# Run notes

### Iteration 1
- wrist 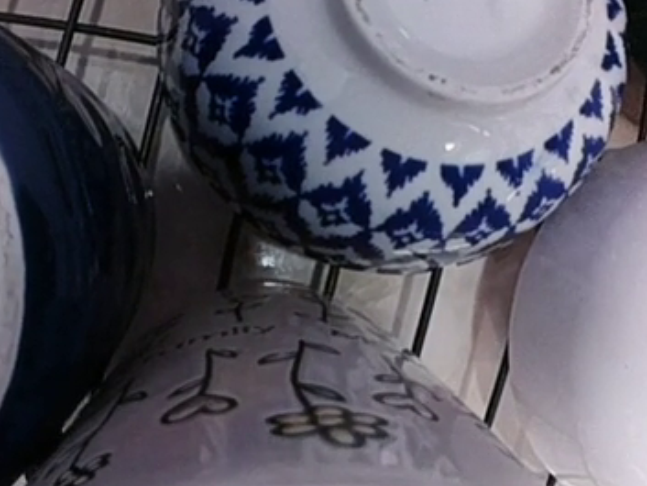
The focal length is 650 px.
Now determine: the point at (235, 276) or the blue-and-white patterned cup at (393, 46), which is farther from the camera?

the point at (235, 276)

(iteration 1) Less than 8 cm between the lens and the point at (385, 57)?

no

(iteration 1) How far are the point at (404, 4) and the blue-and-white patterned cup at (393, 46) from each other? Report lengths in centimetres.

about 0.8 cm


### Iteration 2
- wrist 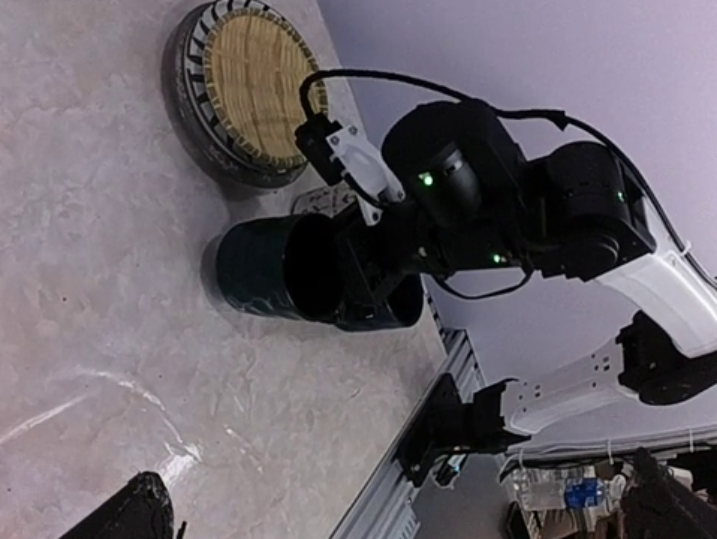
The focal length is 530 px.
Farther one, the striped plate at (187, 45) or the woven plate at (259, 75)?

the woven plate

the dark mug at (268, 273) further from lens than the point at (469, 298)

no


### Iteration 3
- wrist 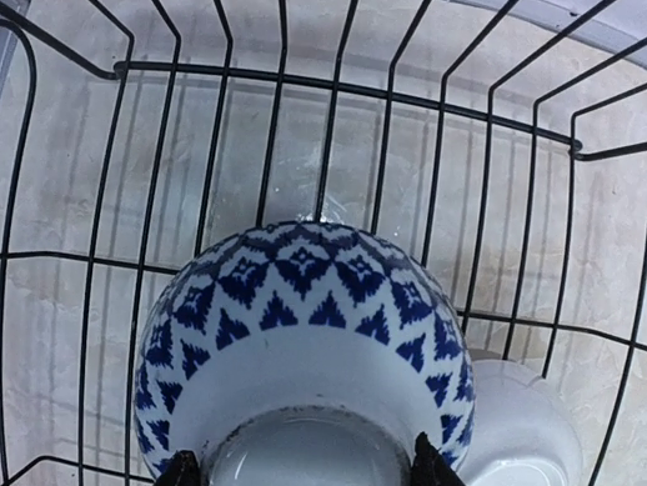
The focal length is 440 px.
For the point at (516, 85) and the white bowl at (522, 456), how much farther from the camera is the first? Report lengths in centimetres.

about 7.8 cm


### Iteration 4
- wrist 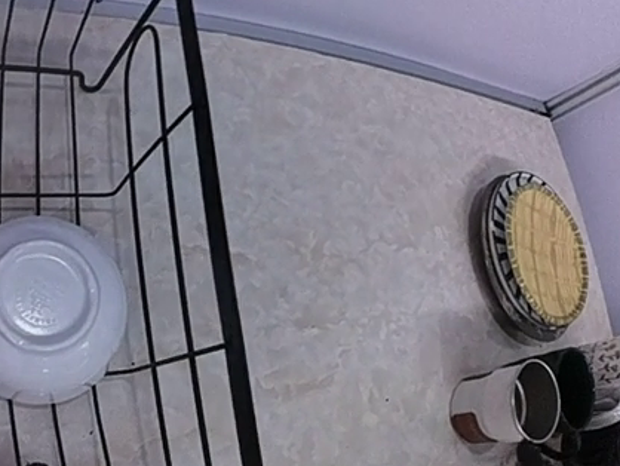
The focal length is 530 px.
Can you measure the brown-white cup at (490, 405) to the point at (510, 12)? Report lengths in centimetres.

about 45.6 cm

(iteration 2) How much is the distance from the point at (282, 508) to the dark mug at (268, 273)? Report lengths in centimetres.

about 24.5 cm

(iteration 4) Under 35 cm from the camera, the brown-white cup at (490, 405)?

no

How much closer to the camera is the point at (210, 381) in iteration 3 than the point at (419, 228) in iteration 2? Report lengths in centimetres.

26.7 cm

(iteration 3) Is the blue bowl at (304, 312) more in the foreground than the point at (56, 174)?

yes

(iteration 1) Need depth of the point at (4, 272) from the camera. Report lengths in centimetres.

about 6.6 cm

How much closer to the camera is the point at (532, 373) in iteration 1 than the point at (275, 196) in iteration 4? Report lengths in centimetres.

28.5 cm

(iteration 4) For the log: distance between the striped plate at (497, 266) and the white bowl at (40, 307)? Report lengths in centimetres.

about 46.4 cm

